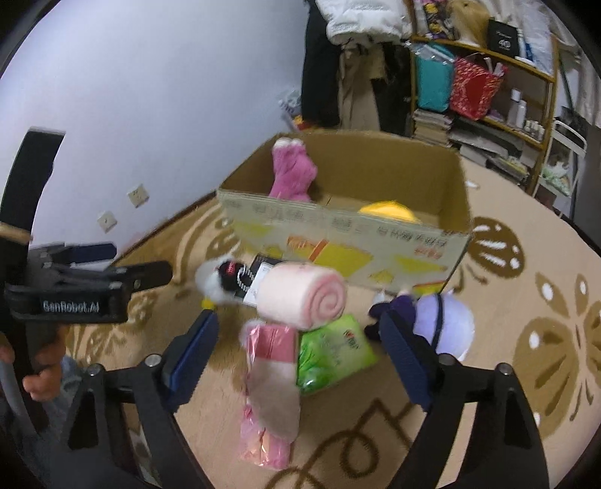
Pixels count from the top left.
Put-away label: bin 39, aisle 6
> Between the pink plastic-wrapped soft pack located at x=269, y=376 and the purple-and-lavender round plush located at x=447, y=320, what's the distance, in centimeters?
15.4 centimeters
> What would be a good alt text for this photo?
Robot grippers face a cardboard box and a pile of soft, colourful items on a patterned floor covering.
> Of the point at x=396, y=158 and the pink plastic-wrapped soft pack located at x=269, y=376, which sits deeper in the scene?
the point at x=396, y=158
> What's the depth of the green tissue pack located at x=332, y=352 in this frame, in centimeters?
18.3 centimeters
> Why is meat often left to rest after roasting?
To help it keep its juices
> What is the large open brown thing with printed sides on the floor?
A cardboard box
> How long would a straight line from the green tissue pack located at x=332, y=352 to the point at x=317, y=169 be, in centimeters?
24.7 centimeters
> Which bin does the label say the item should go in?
The label says it should go in bin 39.
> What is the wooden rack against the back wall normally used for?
Storing things
